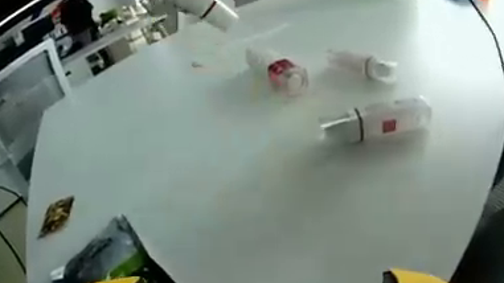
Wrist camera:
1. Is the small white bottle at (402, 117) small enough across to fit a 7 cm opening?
Yes.
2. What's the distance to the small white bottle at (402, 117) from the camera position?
10.1 in.
